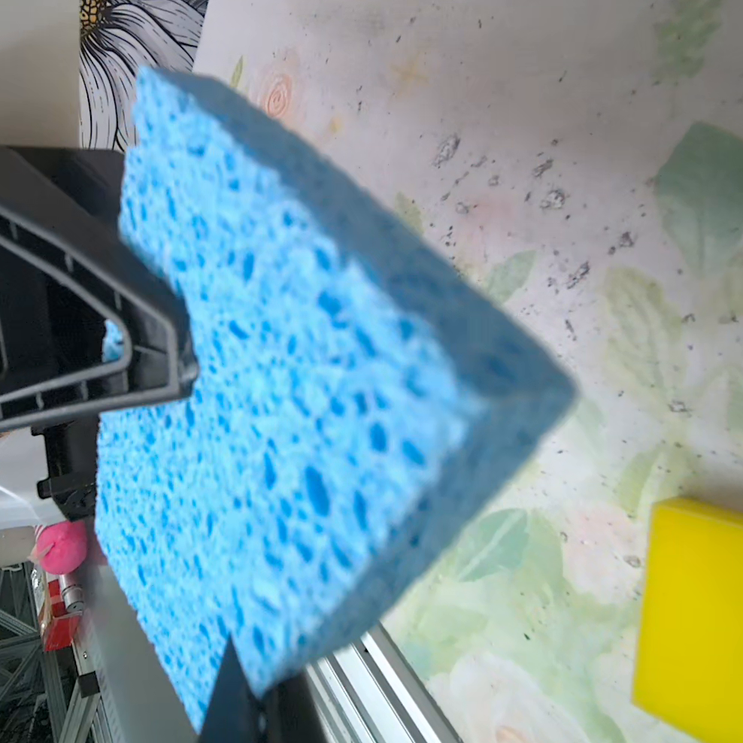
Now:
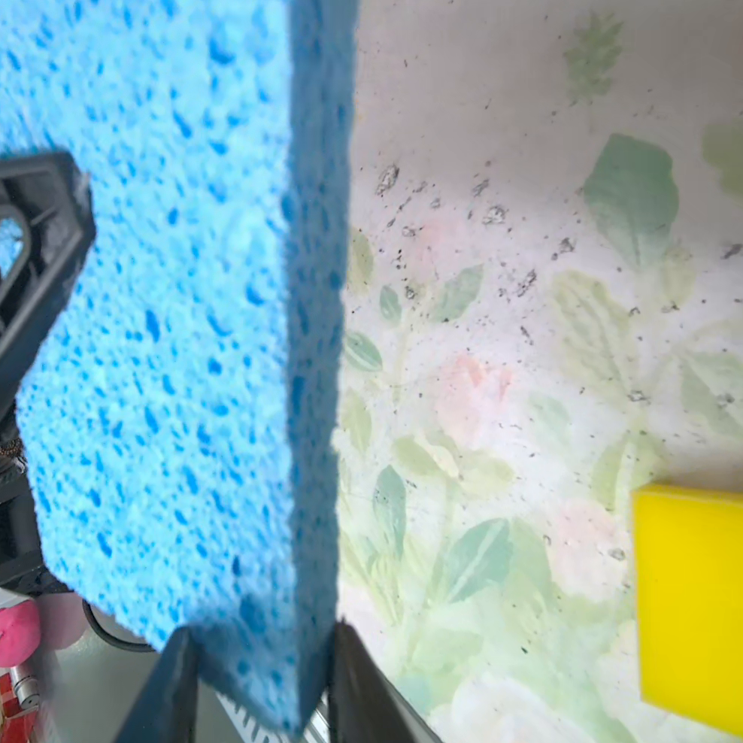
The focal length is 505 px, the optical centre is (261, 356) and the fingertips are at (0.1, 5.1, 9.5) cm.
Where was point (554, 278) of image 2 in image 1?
[608, 273]
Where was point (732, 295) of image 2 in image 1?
out of view
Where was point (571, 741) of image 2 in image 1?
[561, 727]
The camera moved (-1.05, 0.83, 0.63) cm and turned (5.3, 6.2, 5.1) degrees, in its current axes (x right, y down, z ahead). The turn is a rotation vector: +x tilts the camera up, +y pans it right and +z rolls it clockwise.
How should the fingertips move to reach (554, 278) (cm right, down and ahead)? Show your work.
Match in image 1: (608, 273)
Lens distortion: small
Without the rotation = (608, 273) rotated by (-5.3, -6.2, -5.1) degrees = (523, 298)
Parallax in x = 523 − 554 = -31 px
Pixels from centre = 523 − 261 = 262 px
Depth = (focal length × move right − pixels from centre × move ahead) ÷ parallax = (505 × (-1.05) − 262 × 0.63) ÷ (-31) = (-530.25 − 165.06) ÷ (-31) = -695.31 ÷ (-31) = 22.4 cm
Right of the camera ≈ 13.0 cm
Down from the camera ≈ -3.3 cm
From the fingertips = (right, down, depth) − fingertips = (13.0, -3.3, 22.4) − (0.1, 5.1, 9.5) = (12.9, -8.4, 12.9) cm
Between the fingers? no
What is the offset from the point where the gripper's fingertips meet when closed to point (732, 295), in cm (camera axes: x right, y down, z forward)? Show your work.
Match in image 1: out of view, so can't triangulate
Depth by eye ≈ 18.3 cm
Right of the camera = (x − centre x) × depth ÷ focal length = (732 − 261) × 18.3 ÷ 505 = 17.1 cm
Down from the camera = (y − centre y) × depth ÷ focal length = (295 − 356) × 18.3 ÷ 505 = -2.2 cm
From the fingertips = (right, down, depth) − fingertips = (17.1, -2.2, 18.3) − (0.1, 5.1, 9.5) = (17.0, -7.3, 8.8) cm
Between the fingers? no
